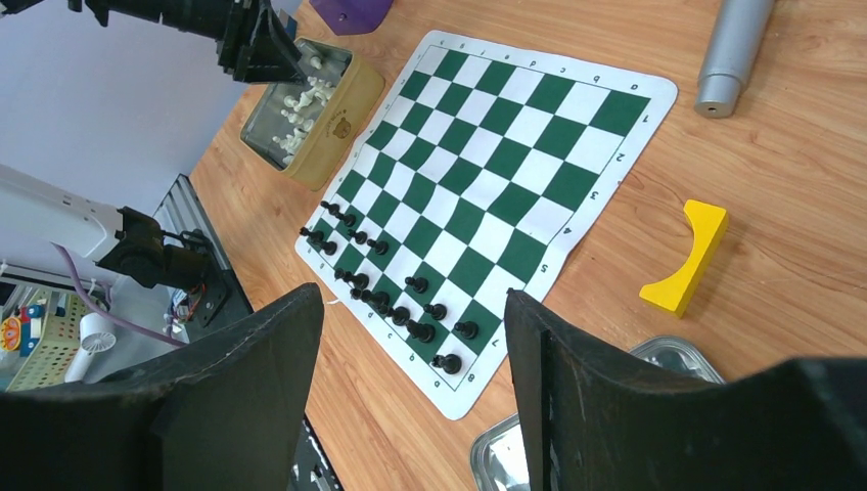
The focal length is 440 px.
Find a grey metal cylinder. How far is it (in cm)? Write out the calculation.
Location: (715, 92)
Endpoints: (708, 48), (752, 62)
Apparent size = sqrt((752 - 708)^2 + (62 - 48)^2) = 46 px
True size: about 3.1 cm
Depth = focal length * true size / apparent size = 440 * 3.1 / 46 = 29.7 cm
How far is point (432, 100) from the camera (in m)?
0.515
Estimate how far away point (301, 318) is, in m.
0.124
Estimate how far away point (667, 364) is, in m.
0.289
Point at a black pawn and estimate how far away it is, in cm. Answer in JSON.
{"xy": [447, 362], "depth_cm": 37.7}
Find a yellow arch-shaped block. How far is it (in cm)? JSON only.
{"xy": [667, 294], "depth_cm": 28.4}
